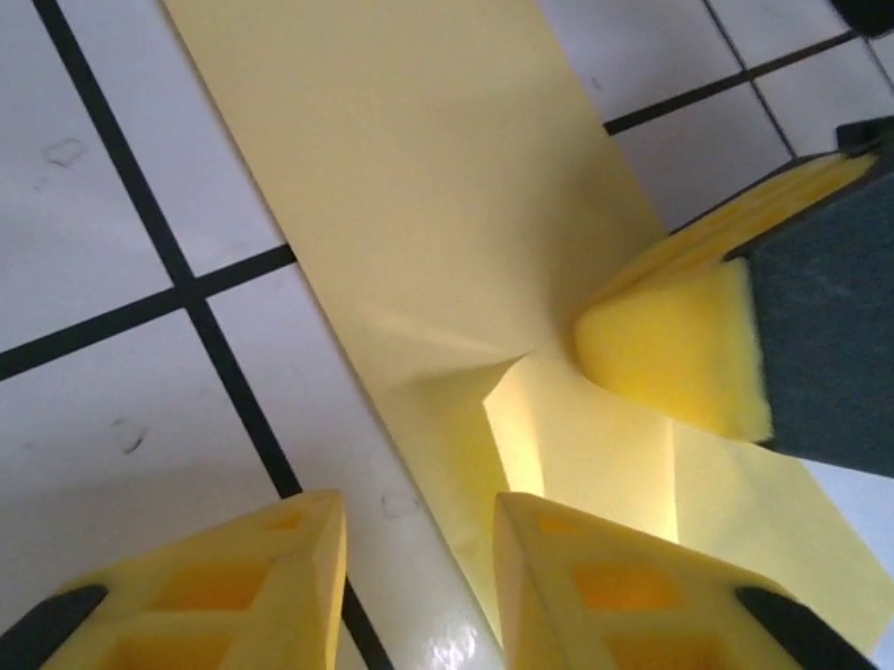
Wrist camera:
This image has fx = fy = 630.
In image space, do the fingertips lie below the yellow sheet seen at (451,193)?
Yes.
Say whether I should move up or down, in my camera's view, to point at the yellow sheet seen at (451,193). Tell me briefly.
Direction: up.
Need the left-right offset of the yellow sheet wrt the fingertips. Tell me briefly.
0.8 centimetres to the right, approximately.
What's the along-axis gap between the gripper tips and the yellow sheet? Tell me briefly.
About 6.5 centimetres, forward only.
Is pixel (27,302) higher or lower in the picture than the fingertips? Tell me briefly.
Pixel (27,302) is higher in the picture.
